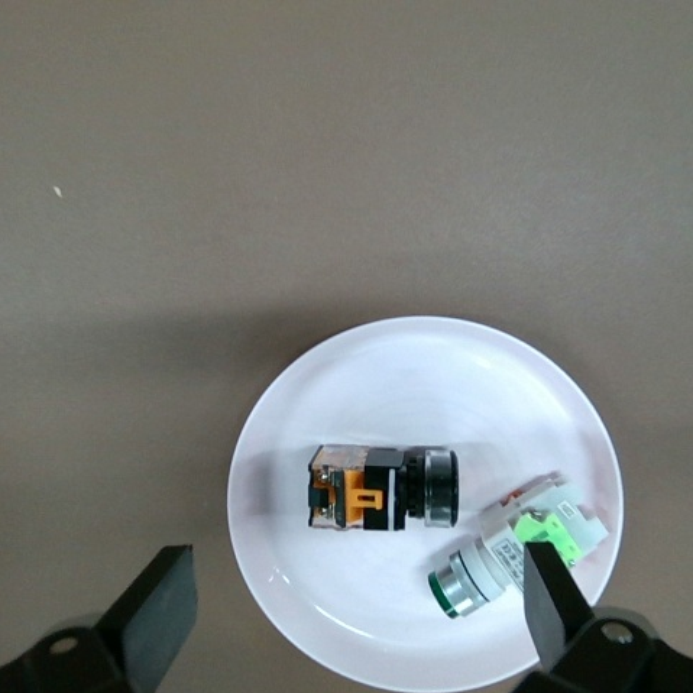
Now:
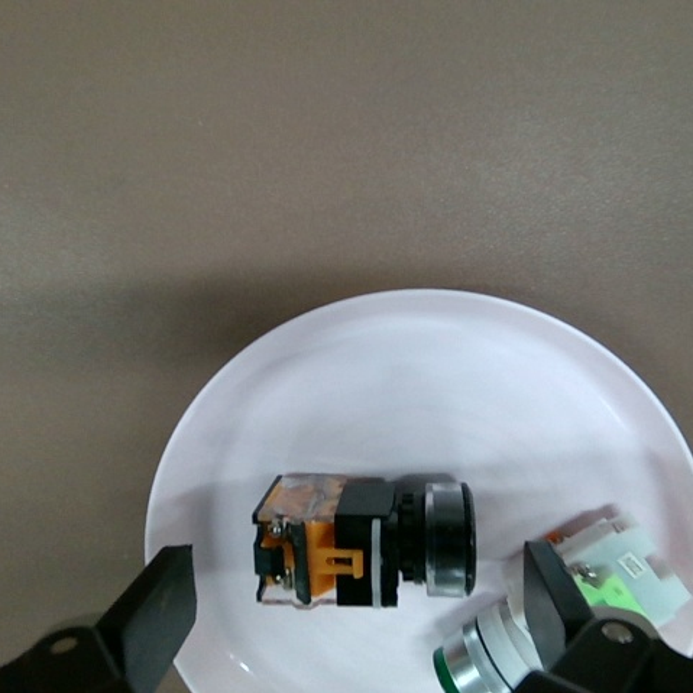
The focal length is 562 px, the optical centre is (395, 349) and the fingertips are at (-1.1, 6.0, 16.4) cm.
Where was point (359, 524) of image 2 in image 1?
[381, 472]
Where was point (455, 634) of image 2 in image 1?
[444, 560]
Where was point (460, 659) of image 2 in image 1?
[448, 576]
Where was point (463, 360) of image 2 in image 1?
[454, 367]
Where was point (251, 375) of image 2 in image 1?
[303, 374]
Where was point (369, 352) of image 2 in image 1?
[388, 359]
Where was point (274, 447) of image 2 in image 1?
[319, 425]
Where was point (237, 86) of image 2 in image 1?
[303, 174]
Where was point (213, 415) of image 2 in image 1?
[277, 402]
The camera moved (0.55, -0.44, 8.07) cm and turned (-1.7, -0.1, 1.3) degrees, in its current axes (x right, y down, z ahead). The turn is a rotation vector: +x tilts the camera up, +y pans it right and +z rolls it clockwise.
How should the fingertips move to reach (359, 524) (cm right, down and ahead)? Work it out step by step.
Match in image 1: (381, 472)
Lens distortion: small
With the camera's turn undone = (381, 472) rotated by (1.7, 0.1, -1.3) degrees = (385, 455)
Disparity in y = 455 − 524 = -69 px
Pixels from centre = 455 − 349 = 106 px
Depth = (focal length × move down − pixels from centre × move ahead) ÷ disparity = (562 × (-0.44) − 106 × 8.07) ÷ (-69) = (-247.28 − 855.42) ÷ (-69) = -1102.7 ÷ (-69) = 16.0 cm
Right of the camera = (x − centre x) × depth ÷ focal length = (359 − 395) × 16.0 ÷ 562 = -1.0 cm
Down from the camera = (y − centre y) × depth ÷ focal length = (524 − 349) × 16.0 ÷ 562 = 5.0 cm
Offset = (right, down, depth) − fingertips = (-1.0, 5.0, 16.0) − (-1.1, 6.0, 16.4) = (0.1, -1.0, -0.4) cm
Between the fingers? maybe
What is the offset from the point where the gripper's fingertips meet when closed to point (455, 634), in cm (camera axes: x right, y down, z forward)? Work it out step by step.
Match in image 1: (444, 560)
Lens distortion: small
With the camera's turn undone = (444, 560) rotated by (1.7, 0.1, -1.3) degrees = (449, 540)
Disparity in y = 540 − 634 = -94 px
Pixels from centre = 540 − 349 = 191 px
Depth = (focal length × move down − pixels from centre × move ahead) ÷ disparity = (562 × (-0.44) − 191 × 8.07) ÷ (-94) = (-247.28 − 1541.37) ÷ (-94) = -1788.65 ÷ (-94) = 19.0 cm
Right of the camera = (x − centre x) × depth ÷ focal length = (455 − 395) × 19.0 ÷ 562 = 2.0 cm
Down from the camera = (y − centre y) × depth ÷ focal length = (634 − 349) × 19.0 ÷ 562 = 9.6 cm
Offset = (right, down, depth) − fingertips = (2.0, 9.6, 19.0) − (-1.1, 6.0, 16.4) = (3.1, 3.6, 2.6) cm
Between the fingers? no
